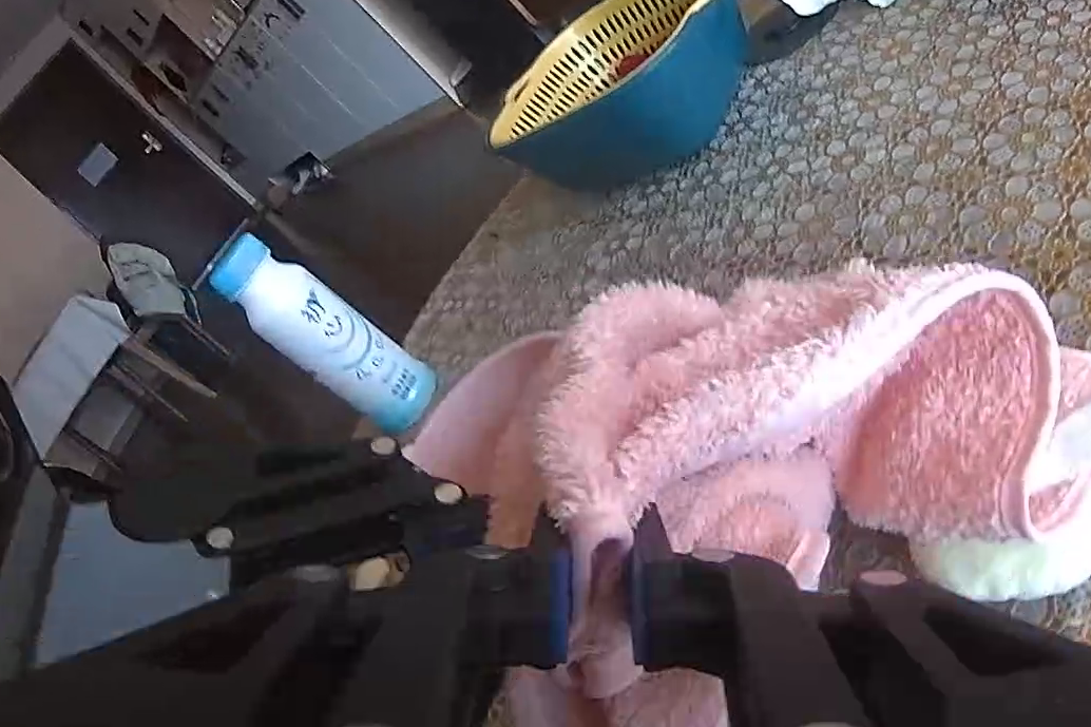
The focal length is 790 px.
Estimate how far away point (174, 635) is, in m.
0.069
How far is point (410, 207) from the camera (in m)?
2.696
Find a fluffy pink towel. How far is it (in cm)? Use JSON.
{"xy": [919, 395], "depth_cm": 14.7}
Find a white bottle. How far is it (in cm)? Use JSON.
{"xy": [291, 308], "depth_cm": 42.3}
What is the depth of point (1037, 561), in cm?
15.1
